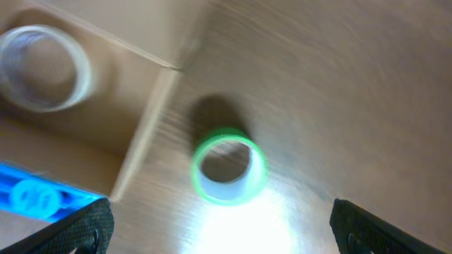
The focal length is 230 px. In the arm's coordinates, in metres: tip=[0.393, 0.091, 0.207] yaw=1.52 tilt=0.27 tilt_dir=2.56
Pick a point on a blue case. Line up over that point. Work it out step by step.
Blue case: pixel (35, 197)
Spot straight below the gripper: (202, 121)
Error right in the picture ≈ -0.204 m
Error up in the picture ≈ -0.085 m
Picture right, in the arm's axes = (cos(yaw), sin(yaw)) = (cos(1.52), sin(1.52)) = (0.051, 0.999)
Picture up, in the arm's axes = (-sin(yaw), cos(yaw)) = (-0.999, 0.051)
Move = error right · picture right + error up · picture up = -0.204 · (0.051, 0.999) + (-0.085) · (-0.999, 0.051) = (0.075, -0.208) m
Goal = tip + move = (0.393, 0.091) + (0.075, -0.208) = (0.468, -0.117) m
Distance to move = √(0.075² + (-0.208)²) = 0.221 m
Already lined up (within 0.02 m)? 0.221 ≥ 0.02, so no
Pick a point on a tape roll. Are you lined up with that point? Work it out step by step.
Tape roll: pixel (229, 193)
Spot straight below the gripper: (202, 121)
Error right in the picture ≈ 0.033 m
Error up in the picture ≈ -0.091 m
Picture right, in the arm's axes = (cos(yaw), sin(yaw)) = (cos(1.52), sin(1.52)) = (0.051, 0.999)
Picture up, in the arm's axes = (-sin(yaw), cos(yaw)) = (-0.999, 0.051)
Move = error right · picture right + error up · picture up = 0.033 · (0.051, 0.999) + (-0.091) · (-0.999, 0.051) = (0.093, 0.028) m
Goal = tip + move = (0.393, 0.091) + (0.093, 0.028) = (0.486, 0.119) m
Distance to move = √(0.093² + 0.028²) = 0.097 m
Lined up (within 0.02 m)? 0.097 ≥ 0.02, so no
